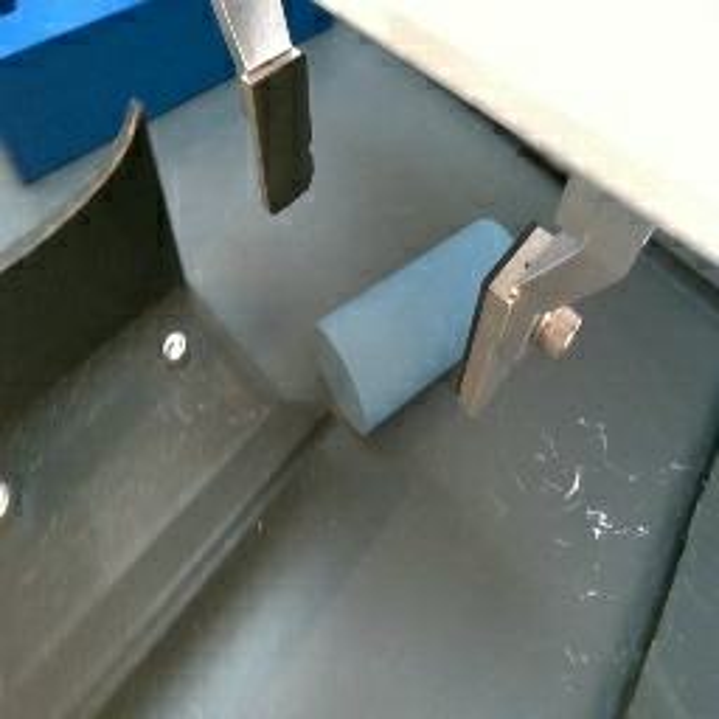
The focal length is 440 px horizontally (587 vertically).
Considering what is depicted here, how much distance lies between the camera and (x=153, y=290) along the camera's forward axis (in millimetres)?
199

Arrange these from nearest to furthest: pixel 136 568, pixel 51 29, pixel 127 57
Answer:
pixel 136 568 → pixel 51 29 → pixel 127 57

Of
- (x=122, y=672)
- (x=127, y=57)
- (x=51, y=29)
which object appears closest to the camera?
(x=122, y=672)

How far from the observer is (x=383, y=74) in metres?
0.31

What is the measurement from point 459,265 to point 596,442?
0.09 m

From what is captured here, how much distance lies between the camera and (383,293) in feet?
0.62

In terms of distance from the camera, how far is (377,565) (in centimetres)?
16.9

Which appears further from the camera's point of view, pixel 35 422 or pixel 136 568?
pixel 35 422

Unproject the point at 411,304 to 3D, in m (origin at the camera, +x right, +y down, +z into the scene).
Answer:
(0.026, -0.018, 0.187)

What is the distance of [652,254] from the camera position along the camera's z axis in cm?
25.3

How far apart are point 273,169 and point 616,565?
0.18 metres

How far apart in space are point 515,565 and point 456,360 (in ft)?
0.22

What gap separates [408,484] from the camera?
18.4 centimetres

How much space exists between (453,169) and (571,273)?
0.20 metres

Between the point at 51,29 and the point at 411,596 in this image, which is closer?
the point at 411,596

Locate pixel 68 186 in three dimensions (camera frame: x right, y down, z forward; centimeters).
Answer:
(-15.7, -7.2, 24.1)

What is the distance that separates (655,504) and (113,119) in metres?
0.32

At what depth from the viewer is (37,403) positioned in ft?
0.58

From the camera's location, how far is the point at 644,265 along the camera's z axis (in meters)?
0.25

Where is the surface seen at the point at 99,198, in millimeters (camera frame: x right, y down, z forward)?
(-91, -44, 158)

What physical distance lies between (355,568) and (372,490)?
25mm

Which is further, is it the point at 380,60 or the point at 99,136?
the point at 380,60

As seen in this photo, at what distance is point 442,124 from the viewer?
290 millimetres
